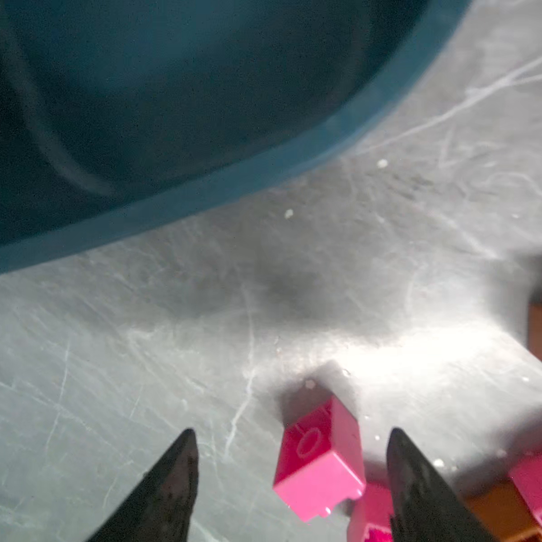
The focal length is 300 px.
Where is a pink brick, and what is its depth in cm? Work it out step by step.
Pixel: (319, 464)
Endpoints: (277, 494), (360, 435)
Size in the image = sqrt((360 - 277)^2 + (494 - 435)^2) = 102 px
True size ≈ 4.0 cm
Distance = focal length * true size / size in the image = 300 * 4.0 / 102 = 11.8 cm
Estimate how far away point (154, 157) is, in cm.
12.1
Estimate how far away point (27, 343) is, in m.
0.156
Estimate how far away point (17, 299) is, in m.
0.151
